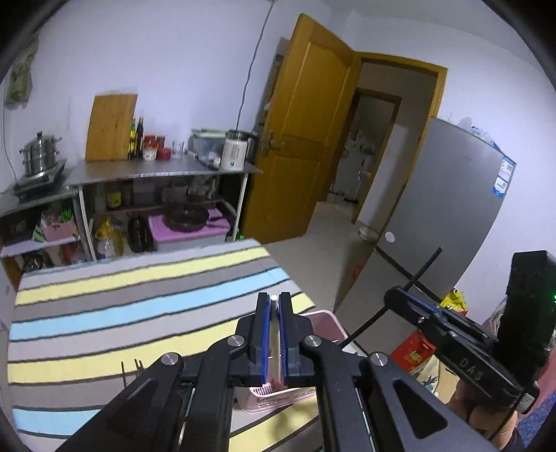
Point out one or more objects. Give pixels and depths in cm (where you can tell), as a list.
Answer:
- striped cloth (104, 313): 31.5 cm
- steamer pot (40, 153)
- grey fridge (452, 195): 69.8 cm
- wooden door (306, 132): 148.4 cm
- kettle (236, 150): 115.0 cm
- pink utensil basket (325, 325): 31.2 cm

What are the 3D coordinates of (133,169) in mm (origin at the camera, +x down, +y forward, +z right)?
(-397, 923, -771)

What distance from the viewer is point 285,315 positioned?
9.9 cm

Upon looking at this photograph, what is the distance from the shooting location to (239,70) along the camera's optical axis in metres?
1.188

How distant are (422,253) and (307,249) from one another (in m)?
1.289

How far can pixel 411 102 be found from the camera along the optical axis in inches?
73.49

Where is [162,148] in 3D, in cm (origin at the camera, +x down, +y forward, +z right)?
(-61.7, 116.4, -73.9)

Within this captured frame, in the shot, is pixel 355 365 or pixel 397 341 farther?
pixel 397 341

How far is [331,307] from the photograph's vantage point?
1512 mm

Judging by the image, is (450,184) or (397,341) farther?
(397,341)

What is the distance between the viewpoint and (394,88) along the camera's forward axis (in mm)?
1979

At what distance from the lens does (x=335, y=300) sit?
1.577 metres

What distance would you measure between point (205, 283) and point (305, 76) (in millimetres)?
1480

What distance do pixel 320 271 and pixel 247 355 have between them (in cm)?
182.5

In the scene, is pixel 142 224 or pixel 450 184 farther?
pixel 142 224

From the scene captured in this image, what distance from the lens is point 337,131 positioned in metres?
1.683

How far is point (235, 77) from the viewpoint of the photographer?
3.988 ft

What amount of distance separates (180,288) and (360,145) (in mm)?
3931
